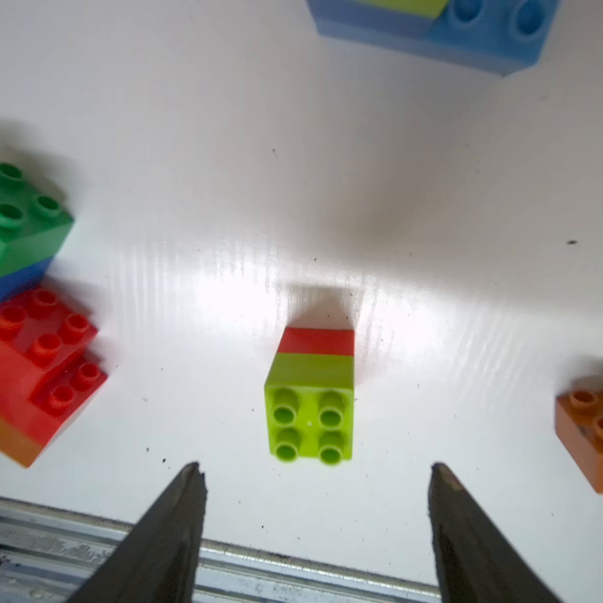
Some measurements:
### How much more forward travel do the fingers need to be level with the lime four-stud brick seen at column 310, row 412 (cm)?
Around 2.9 centimeters to go.

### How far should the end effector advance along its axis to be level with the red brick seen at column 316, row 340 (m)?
Roughly 0.058 meters.

